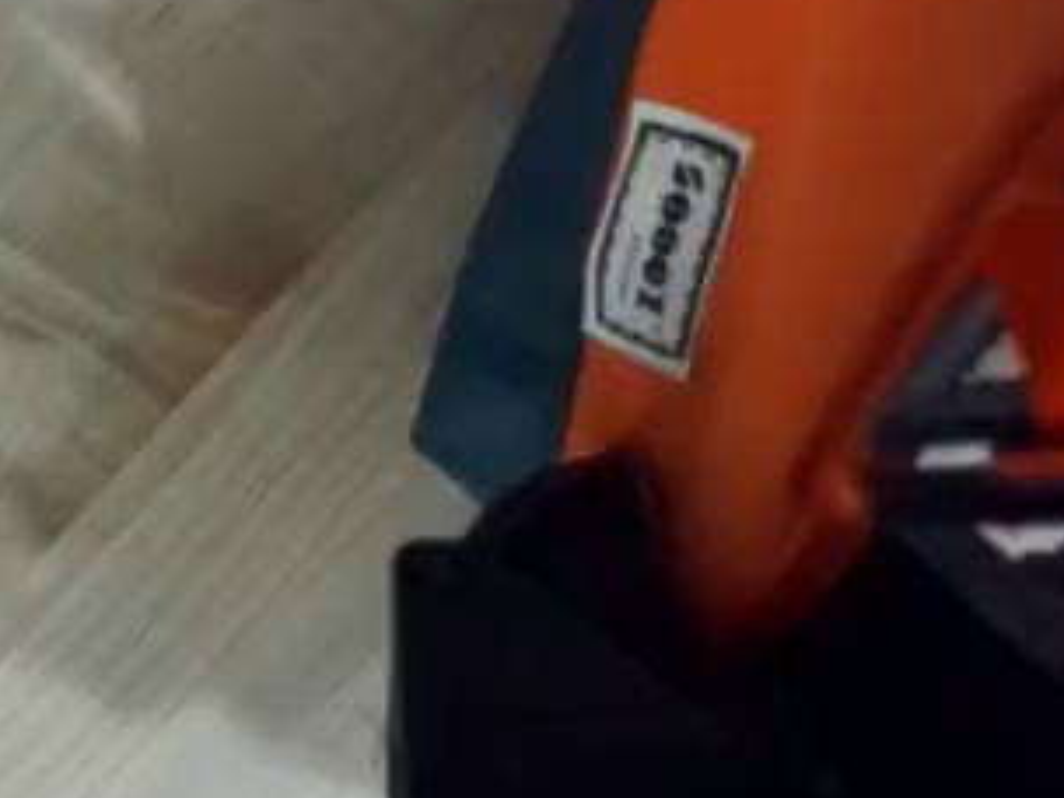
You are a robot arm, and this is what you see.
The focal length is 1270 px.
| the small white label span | 33 mm |
